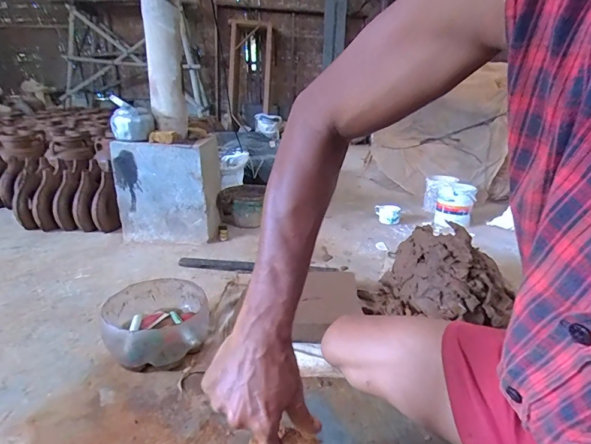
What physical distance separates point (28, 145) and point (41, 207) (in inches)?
37.27

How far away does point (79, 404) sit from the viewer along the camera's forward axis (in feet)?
2.44

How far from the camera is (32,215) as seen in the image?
1.54 meters

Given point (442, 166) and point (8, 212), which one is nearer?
point (8, 212)

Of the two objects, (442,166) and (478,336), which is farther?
(442,166)

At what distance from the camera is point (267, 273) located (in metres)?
0.38

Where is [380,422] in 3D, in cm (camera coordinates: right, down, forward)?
(17.0, 39.9, 72.3)

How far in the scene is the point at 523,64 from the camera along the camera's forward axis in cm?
22.3

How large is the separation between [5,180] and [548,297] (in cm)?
227.7

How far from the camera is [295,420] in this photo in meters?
0.41

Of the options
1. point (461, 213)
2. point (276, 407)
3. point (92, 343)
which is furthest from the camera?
point (461, 213)

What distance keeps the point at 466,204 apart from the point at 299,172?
1.53m

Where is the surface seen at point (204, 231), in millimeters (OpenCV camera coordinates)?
(-381, 41, 1508)

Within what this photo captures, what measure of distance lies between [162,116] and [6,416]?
106.1cm

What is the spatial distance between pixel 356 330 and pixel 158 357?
18.00 inches

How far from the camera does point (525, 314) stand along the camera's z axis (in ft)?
0.77

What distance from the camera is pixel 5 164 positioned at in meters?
1.81

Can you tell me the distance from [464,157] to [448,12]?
2.12 m

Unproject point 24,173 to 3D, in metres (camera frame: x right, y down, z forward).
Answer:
(-1.193, -0.215, 1.597)

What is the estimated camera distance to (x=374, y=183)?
2307 mm

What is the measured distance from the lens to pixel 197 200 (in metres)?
1.45

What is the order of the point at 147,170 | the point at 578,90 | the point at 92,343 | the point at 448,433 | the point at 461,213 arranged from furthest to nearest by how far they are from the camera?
the point at 461,213, the point at 147,170, the point at 92,343, the point at 448,433, the point at 578,90

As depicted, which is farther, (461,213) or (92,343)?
(461,213)
